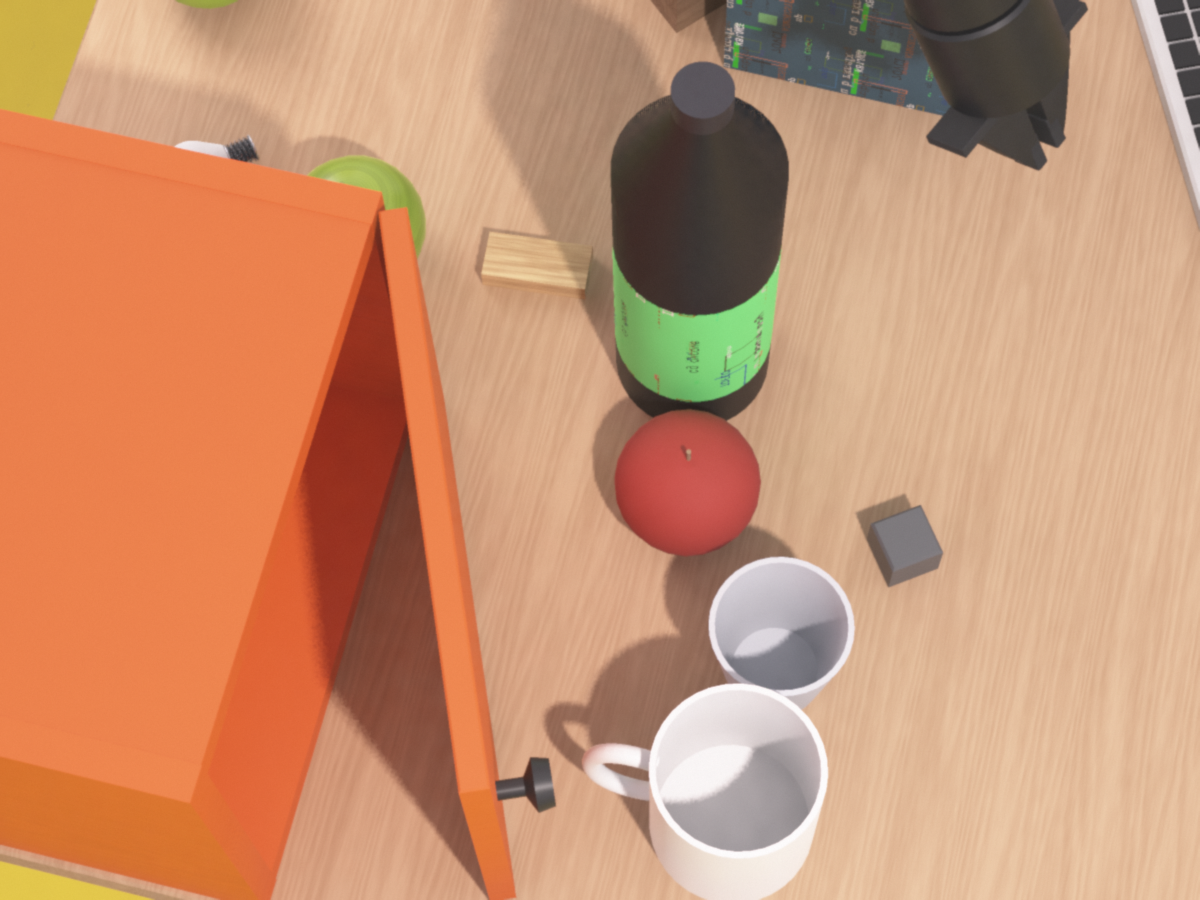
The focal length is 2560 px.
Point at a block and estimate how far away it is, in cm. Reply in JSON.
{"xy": [537, 265], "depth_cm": 147.8}
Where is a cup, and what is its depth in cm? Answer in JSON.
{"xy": [781, 628], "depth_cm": 140.6}
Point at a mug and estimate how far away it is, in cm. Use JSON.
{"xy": [726, 790], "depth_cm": 137.4}
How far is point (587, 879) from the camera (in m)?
1.362
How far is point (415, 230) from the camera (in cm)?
144.7
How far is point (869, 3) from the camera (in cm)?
143.2
